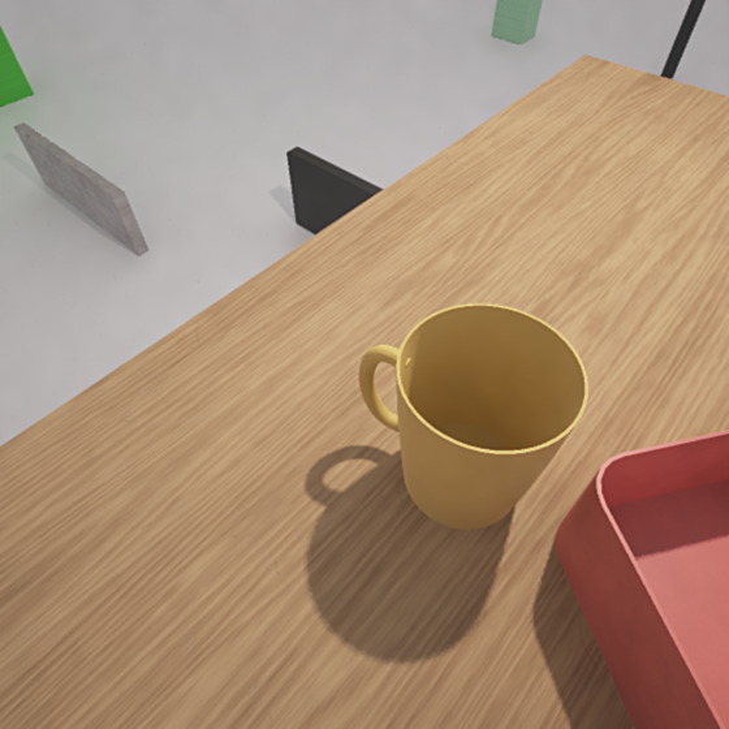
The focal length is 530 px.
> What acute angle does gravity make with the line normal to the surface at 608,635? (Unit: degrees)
90
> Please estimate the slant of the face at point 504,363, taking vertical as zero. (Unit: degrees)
4
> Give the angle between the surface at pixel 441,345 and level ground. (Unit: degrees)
87
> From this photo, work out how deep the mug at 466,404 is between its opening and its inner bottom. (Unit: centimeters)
11.2
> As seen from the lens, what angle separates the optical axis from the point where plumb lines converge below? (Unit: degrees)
38
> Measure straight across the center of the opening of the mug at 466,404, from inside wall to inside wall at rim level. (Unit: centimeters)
9.3
